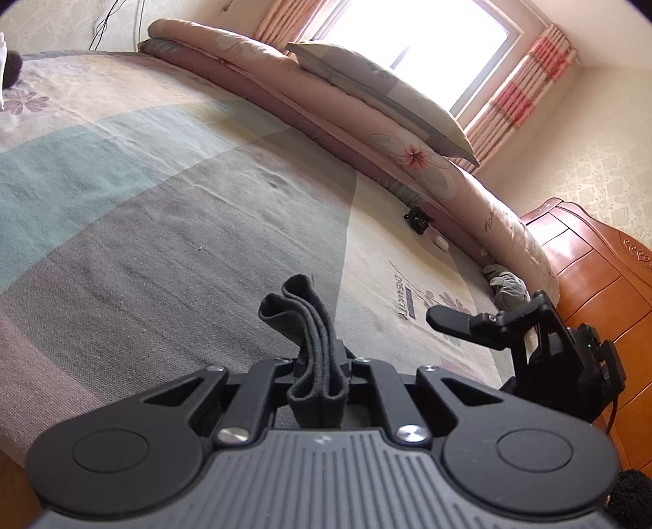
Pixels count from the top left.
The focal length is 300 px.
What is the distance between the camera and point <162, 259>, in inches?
8.9in

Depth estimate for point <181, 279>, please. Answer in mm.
225mm

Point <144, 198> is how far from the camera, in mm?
261mm

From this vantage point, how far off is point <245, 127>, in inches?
23.4in

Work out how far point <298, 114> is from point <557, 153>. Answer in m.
2.209m

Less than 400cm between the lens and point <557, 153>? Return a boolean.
true

